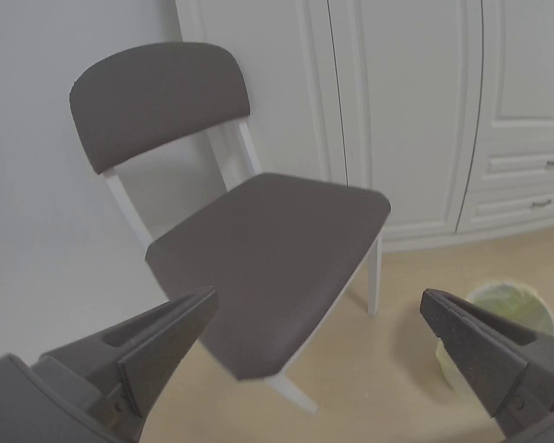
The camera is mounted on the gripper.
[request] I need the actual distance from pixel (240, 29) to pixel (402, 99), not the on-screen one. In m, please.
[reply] About 0.452 meters
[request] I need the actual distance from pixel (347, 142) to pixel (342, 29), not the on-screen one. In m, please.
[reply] About 0.295 meters
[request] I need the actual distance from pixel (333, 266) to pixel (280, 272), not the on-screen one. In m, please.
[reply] About 0.075 meters
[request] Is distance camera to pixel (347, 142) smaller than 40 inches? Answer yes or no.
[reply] Yes
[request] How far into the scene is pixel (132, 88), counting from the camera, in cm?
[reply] About 34.8 centimeters
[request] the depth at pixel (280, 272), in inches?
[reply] About 12.8 inches
